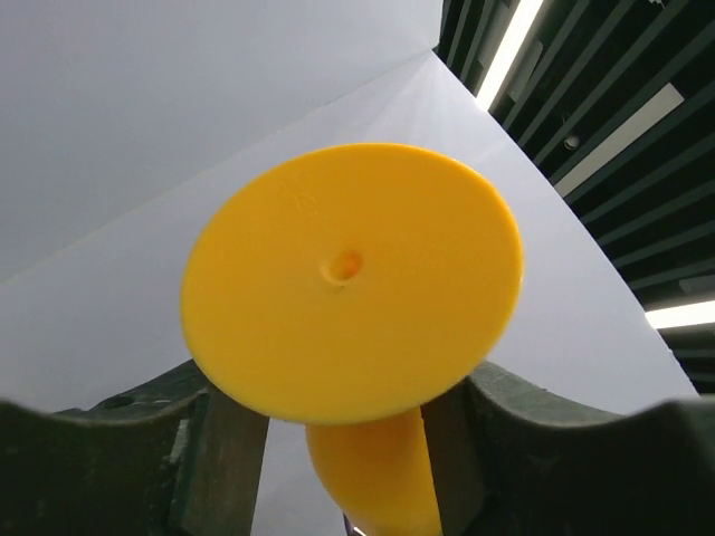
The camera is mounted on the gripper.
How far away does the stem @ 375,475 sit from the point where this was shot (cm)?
Roughly 14.5 cm from the viewpoint.

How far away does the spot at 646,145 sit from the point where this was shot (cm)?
Roughly 207.8 cm from the viewpoint.

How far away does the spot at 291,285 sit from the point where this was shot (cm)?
Roughly 9.3 cm from the viewpoint.

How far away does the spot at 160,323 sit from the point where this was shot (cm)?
Roughly 71.9 cm from the viewpoint.

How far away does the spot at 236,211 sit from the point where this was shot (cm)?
Roughly 10.4 cm from the viewpoint.

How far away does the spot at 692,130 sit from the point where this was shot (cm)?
Roughly 185.6 cm from the viewpoint.

